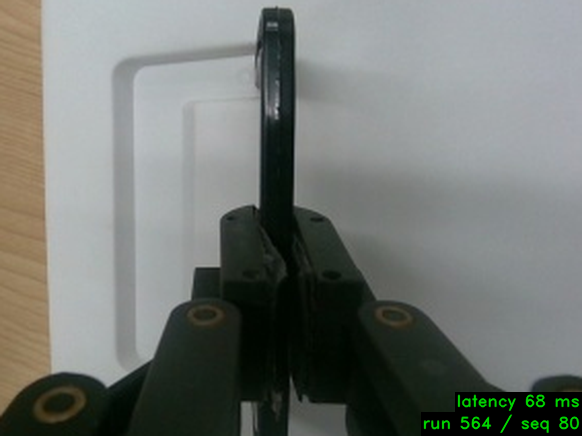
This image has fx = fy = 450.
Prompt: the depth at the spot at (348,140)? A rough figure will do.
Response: From the lens, the spot at (348,140) is about 162 mm away.

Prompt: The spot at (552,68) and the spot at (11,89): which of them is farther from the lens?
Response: In this photo, of the spot at (552,68) and the spot at (11,89), the more distant one is the spot at (11,89).

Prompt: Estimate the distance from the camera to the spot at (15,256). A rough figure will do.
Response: Seen from the camera, the spot at (15,256) lies at a depth of 201 mm.

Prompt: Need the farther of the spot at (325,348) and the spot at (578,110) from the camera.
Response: Comparing the spot at (325,348) with the spot at (578,110), the object at greater depth is the spot at (578,110).

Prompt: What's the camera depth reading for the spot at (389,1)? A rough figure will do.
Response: The depth of the spot at (389,1) is 156 mm.

